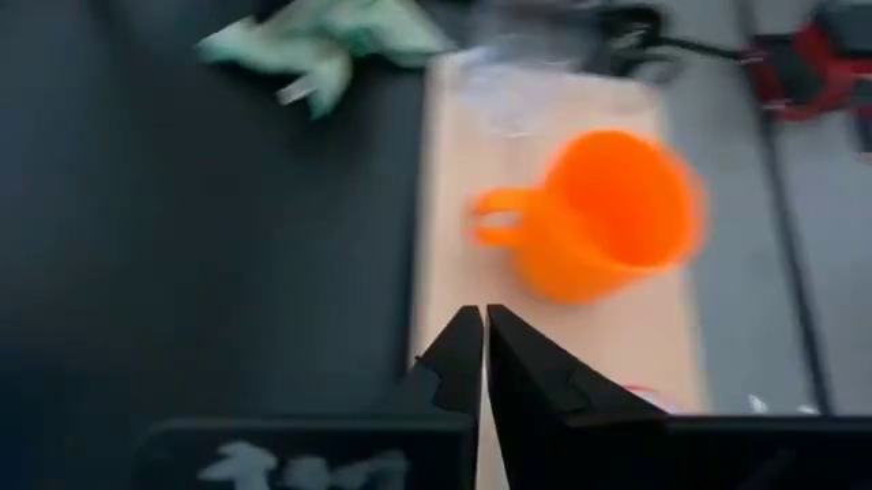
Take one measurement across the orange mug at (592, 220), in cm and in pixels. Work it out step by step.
Real size ~ 8.4 cm
Edge pixels: (563, 150), (620, 286)
Size in pixels = sqrt((620 - 563)**2 + (286 - 150)**2) = 147 px
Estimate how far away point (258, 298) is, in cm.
41.7
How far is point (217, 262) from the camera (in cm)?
42.4
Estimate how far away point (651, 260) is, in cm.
24.9
